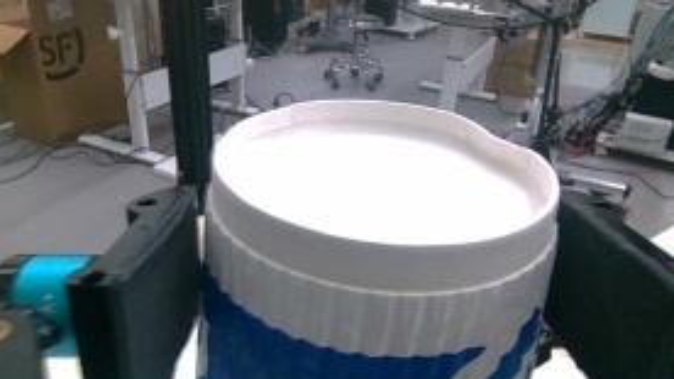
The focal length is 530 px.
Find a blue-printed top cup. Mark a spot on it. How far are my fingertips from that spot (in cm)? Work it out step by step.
Where the fingertips would meet: pixel (365, 249), depth ≈ 11.4 cm
Blue-printed top cup: pixel (377, 326), depth ≈ 7.2 cm
Forward = object depth - fingertip depth = 7.2 - 11.4 = -4.2 cm
Right of the fingertips ≈ -0.2 cm
Down from the fingertips ≈ 0.8 cm
Distance = √(forward² + right² + down²) = √((-4.2)² + (-0.2)² + 0.8²) = 4.3 cm
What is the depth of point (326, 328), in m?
0.07
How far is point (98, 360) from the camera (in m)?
0.07
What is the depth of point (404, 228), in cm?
7.6
